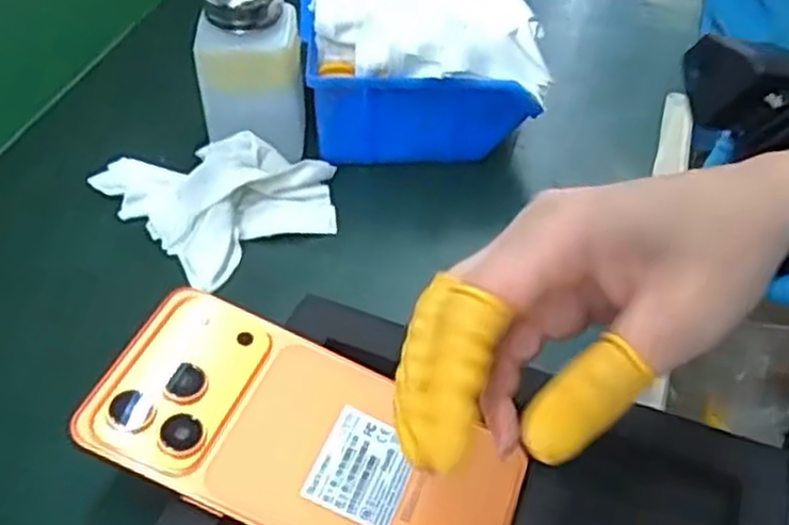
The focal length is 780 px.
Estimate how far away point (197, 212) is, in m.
0.41
